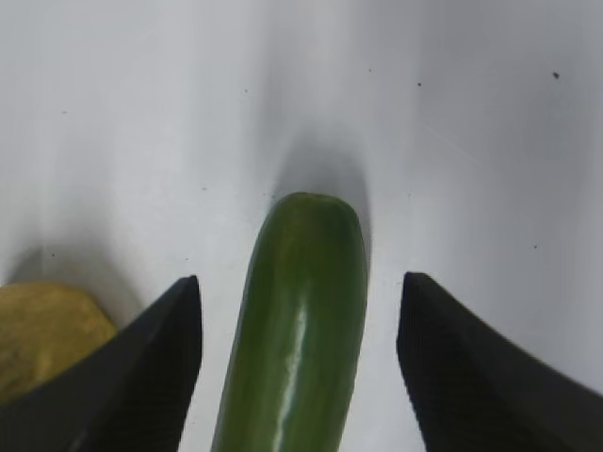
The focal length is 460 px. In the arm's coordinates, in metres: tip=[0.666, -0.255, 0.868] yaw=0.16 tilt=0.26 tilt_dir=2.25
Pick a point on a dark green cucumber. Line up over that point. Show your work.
Dark green cucumber: at (300, 329)
Where the gripper would land: (309, 269)
Error right in the image: about -0.002 m
Error up in the image: about -0.020 m
Image right, in the arm's axes = (cos(yaw), sin(yaw)) = (cos(0.16), sin(0.16)) = (0.987, 0.159)
Image up, in the arm's axes = (-sin(yaw), cos(yaw)) = (-0.159, 0.987)
Move = error right * image right + error up * image up = -0.002 * (0.987, 0.159) + (-0.020) * (-0.159, 0.987) = (0.001, -0.020) m
New position = tip + move = (0.666, -0.255) + (0.001, -0.020) = (0.667, -0.275) m
Length of the move = sqrt(0.001^2 + (-0.020)^2) = 0.02002 m
Lined up to begin with (within 0.02 m)? 0.02002 >= 0.02, so no
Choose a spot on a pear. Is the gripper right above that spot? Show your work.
Pear: at (43, 335)
Where the gripper would land: (309, 269)
Error right in the image: about -0.090 m
Error up in the image: about -0.025 m
Image right, in the arm's axes = (cos(yaw), sin(yaw)) = (cos(0.16), sin(0.16)) = (0.987, 0.159)
Image up, in the arm's axes = (-sin(yaw), cos(yaw)) = (-0.159, 0.987)
Move = error right * image right + error up * image up = -0.090 * (0.987, 0.159) + (-0.025) * (-0.159, 0.987) = (-0.085, -0.039) m
New position = tip + move = (0.666, -0.255) + (-0.085, -0.039) = (0.581, -0.294) m
Length of the move = sqrt((-0.085)^2 + (-0.039)^2) = 0.094 m
Lined up (within 0.02 m)? 0.094 >= 0.02, so no
